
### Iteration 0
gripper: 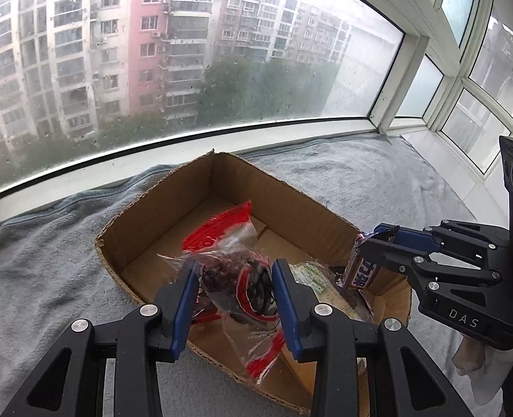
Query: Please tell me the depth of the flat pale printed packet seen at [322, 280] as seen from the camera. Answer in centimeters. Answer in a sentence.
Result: That's 20.0 centimetres.
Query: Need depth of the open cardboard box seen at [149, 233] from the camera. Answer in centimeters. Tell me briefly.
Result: Looks like 21.0 centimetres.
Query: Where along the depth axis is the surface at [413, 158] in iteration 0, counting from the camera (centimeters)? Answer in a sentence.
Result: It's 55.9 centimetres away.

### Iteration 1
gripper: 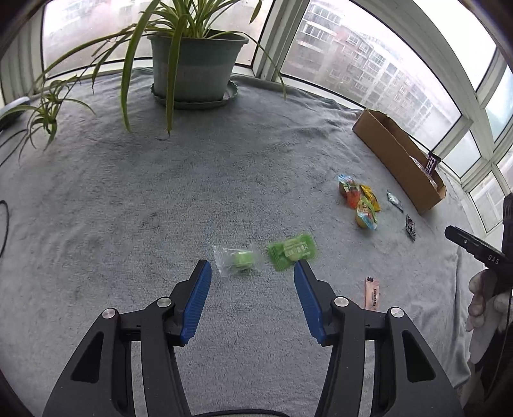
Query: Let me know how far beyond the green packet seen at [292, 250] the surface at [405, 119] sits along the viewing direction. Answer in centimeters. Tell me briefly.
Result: By about 32.4 centimetres.
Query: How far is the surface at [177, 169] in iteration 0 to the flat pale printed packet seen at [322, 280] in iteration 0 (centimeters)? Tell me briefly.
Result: Straight line: 16.9 centimetres.
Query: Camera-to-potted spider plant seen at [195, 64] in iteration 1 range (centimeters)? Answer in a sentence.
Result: I'd estimate 19.3 centimetres.
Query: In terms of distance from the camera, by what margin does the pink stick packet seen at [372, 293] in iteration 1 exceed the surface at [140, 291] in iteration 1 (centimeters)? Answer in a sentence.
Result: The pink stick packet seen at [372, 293] in iteration 1 sits 4.9 centimetres further back.
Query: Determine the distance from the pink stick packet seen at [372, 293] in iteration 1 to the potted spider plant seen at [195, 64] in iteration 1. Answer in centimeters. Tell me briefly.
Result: Best guess: 34.5 centimetres.
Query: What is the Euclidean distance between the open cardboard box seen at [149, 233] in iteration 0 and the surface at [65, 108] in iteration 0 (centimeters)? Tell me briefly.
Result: Close to 17.5 centimetres.
